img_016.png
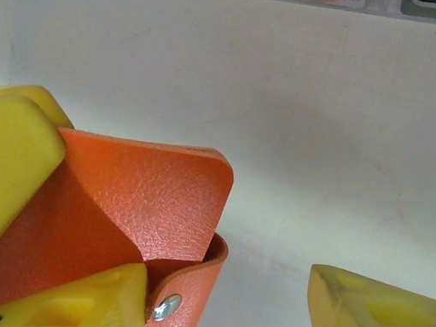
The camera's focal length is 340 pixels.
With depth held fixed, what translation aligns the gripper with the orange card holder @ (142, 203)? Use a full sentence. To line the gripper up with the orange card holder @ (142, 203), it should move 21mm to the left and 28mm up.
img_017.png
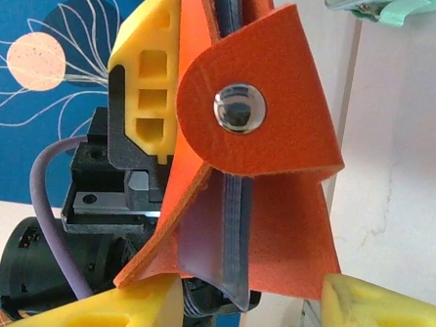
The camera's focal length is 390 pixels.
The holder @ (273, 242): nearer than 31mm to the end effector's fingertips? yes
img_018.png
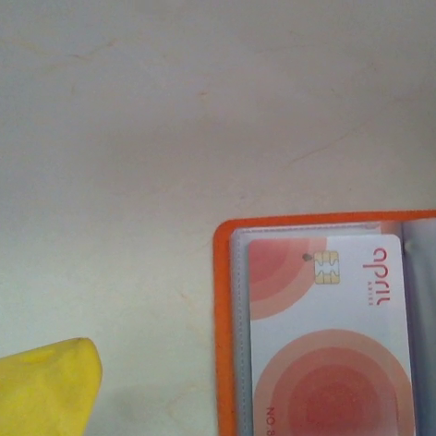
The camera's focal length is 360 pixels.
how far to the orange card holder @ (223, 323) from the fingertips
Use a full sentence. The orange card holder @ (223, 323) is located 42mm from the end effector's fingertips.
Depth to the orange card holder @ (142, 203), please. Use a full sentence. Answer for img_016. From the lens, the orange card holder @ (142, 203) is about 78mm away.
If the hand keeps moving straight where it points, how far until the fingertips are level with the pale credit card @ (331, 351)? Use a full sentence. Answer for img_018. Looking down the gripper's axis, the fingertips are behind the pale credit card @ (331, 351) by 27mm.
